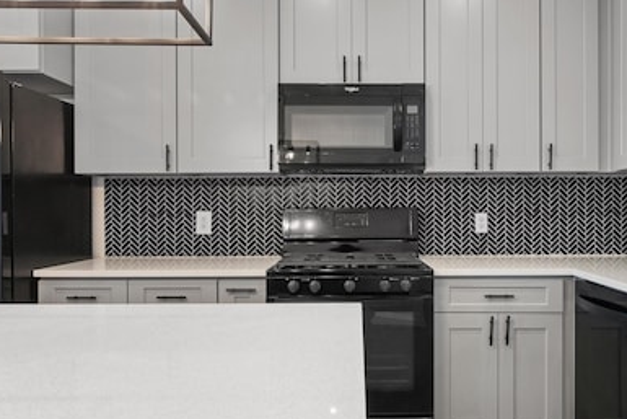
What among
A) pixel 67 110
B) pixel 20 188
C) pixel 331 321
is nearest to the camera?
pixel 331 321

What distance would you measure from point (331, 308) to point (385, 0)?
6.39 feet

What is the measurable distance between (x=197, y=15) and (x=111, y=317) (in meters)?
2.01

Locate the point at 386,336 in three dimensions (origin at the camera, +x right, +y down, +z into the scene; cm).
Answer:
(34, 58, 283)

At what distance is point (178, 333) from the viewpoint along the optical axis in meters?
1.40

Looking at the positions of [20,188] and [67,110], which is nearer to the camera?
[20,188]

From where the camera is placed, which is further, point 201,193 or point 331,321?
point 201,193

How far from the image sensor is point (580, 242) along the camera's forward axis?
341 cm

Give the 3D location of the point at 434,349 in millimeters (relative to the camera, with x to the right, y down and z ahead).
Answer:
(558, 647, 2858)

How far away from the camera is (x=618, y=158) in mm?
2935

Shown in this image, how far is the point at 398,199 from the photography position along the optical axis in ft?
11.3

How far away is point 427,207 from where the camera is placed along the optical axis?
3.43m

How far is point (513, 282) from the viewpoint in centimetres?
286

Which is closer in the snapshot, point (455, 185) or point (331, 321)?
point (331, 321)

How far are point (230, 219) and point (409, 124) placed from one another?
3.69 feet

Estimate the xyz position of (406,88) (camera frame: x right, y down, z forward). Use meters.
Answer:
(0.46, -0.60, 3.10)

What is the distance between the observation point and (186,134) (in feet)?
10.5

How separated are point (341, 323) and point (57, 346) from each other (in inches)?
24.7

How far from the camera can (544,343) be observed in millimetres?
2858

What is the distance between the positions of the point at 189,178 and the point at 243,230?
42cm

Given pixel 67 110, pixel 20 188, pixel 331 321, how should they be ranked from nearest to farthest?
pixel 331 321, pixel 20 188, pixel 67 110

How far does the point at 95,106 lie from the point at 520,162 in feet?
7.10

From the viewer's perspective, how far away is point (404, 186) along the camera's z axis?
343cm
